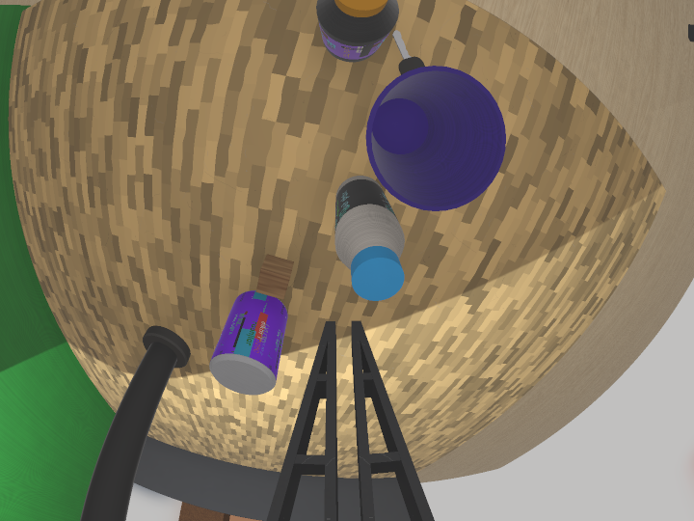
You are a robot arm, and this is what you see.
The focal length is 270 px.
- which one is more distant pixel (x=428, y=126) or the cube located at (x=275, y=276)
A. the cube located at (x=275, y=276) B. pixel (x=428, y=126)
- A
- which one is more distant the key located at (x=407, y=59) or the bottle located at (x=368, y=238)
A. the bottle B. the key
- B
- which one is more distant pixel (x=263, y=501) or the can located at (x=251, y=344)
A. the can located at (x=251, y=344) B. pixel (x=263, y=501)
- B
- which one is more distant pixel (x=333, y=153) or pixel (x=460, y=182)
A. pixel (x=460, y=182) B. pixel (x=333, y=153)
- B
